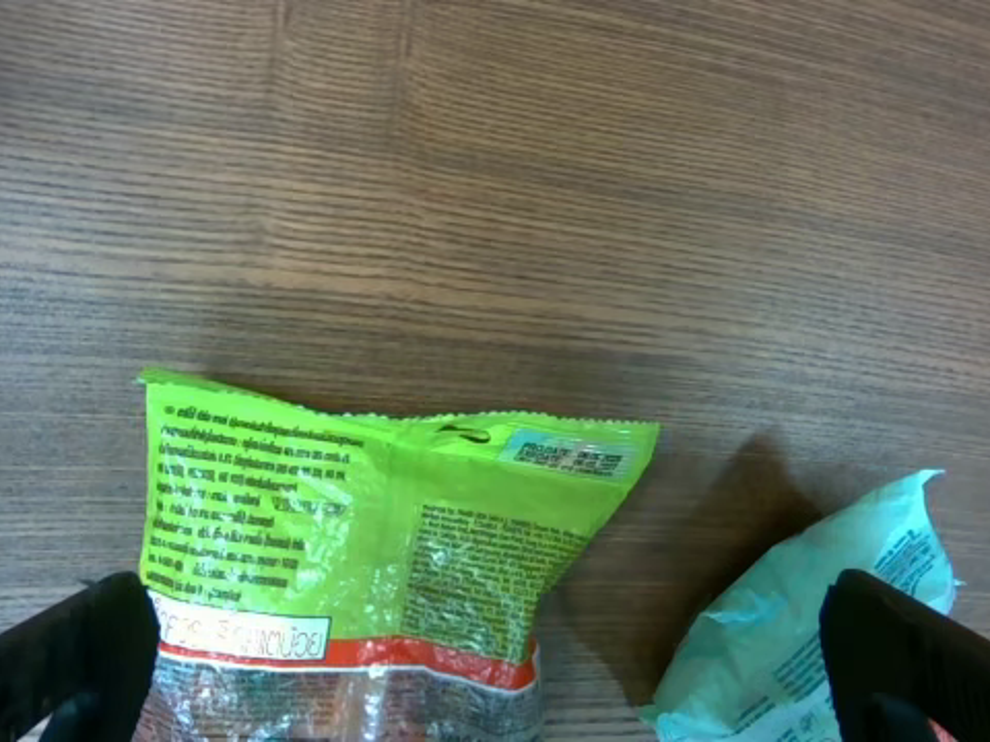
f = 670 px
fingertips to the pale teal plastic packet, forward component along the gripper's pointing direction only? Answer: 7.6 cm
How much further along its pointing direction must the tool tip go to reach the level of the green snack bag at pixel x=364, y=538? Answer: 7.1 cm
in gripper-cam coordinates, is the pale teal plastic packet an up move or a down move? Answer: down
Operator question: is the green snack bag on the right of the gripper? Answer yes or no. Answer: no
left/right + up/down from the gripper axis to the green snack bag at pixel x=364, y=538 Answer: 3.4 cm left, 4.7 cm down
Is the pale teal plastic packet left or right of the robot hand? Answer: right
